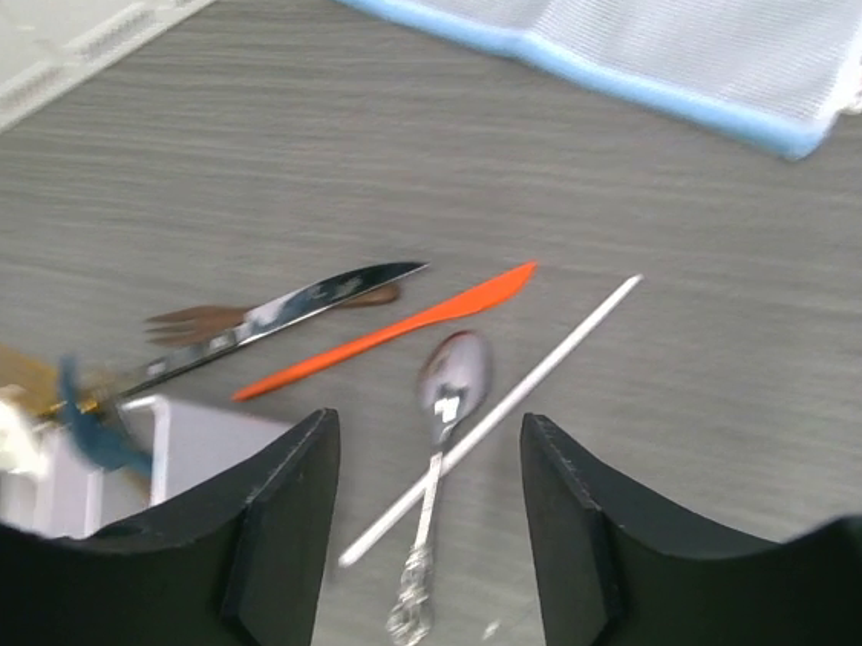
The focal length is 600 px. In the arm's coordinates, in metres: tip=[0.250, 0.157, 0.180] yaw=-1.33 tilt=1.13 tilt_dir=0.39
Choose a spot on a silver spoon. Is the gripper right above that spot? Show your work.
Silver spoon: pixel (444, 401)
Spot straight below the gripper: (529, 462)
Gap right in the picture ≈ -0.044 m
Gap up in the picture ≈ 0.031 m
Picture right, in the arm's axes = (cos(yaw), sin(yaw)) = (cos(-1.33), sin(-1.33)) = (0.238, -0.971)
Picture up, in the arm's axes = (-sin(yaw), cos(yaw)) = (0.971, 0.238)
Move = gap right × picture right + gap up × picture up = -0.044 × (0.238, -0.971) + 0.031 × (0.971, 0.238) = (0.020, 0.050) m
Goal = tip + move = (0.250, 0.157) + (0.020, 0.050) = (0.270, 0.207) m
Length of the move = √(0.020² + 0.050²) = 0.054 m
Lined up (within 0.02 m)? 0.054 ≥ 0.02, so no
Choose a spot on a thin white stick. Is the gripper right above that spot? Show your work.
Thin white stick: pixel (521, 391)
Spot straight below the gripper: (529, 462)
Gap right in the picture ≈ -0.004 m
Gap up in the picture ≈ 0.036 m
Picture right, in the arm's axes = (cos(yaw), sin(yaw)) = (cos(-1.33), sin(-1.33)) = (0.238, -0.971)
Picture up, in the arm's axes = (-sin(yaw), cos(yaw)) = (0.971, 0.238)
Move = gap right × picture right + gap up × picture up = -0.004 × (0.238, -0.971) + 0.036 × (0.971, 0.238) = (0.034, 0.012) m
Goal = tip + move = (0.250, 0.157) + (0.034, 0.012) = (0.284, 0.169) m
Length of the move = √(0.034² + 0.012²) = 0.036 m
Lined up (within 0.02 m)? 0.036 ≥ 0.02, so no
